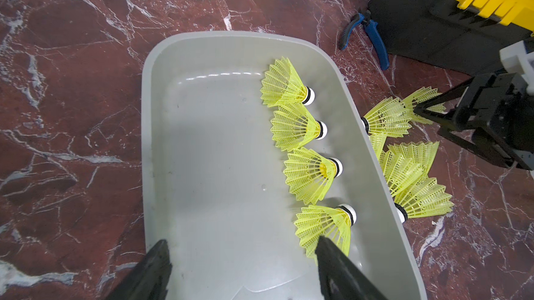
I need to line up with the neon yellow shuttlecock at pixel x=283, y=89. How far sideways in inches? No need to be exact. Return JSON. Positive means right.
=> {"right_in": 2}
Should you shift left or right to be lined up with the neon yellow-green shuttlecock at pixel x=387, y=118? Return JSON.
=> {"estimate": "right"}
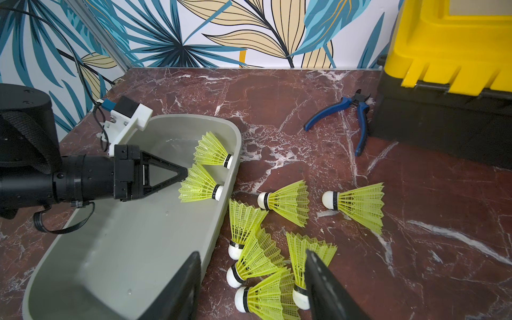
I need to line up with the neon yellow-green shuttlecock at pixel x=200, y=187. How far sideways in inches? No need to be exact. Return JSON. Positive means right.
=> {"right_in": -4}
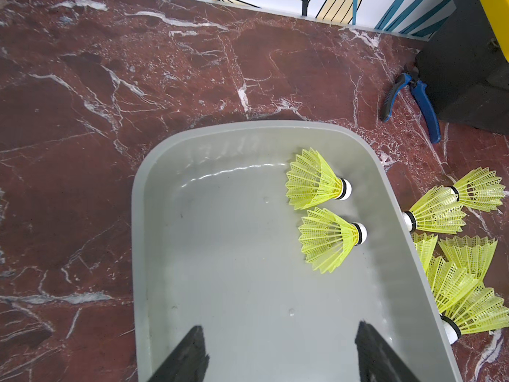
I need to line up with the neon yellow shuttlecock at pixel x=435, y=214. How far sideways in inches? No need to be exact. Return JSON. Count right as positive.
=> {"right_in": 8}
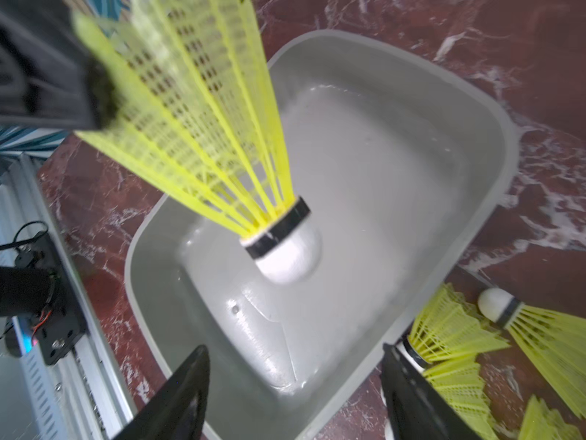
I need to line up with the neon yellow shuttlecock at pixel x=193, y=132. How far sideways in inches? No need to be exact. Return JSON. Positive means right.
=> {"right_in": -1}
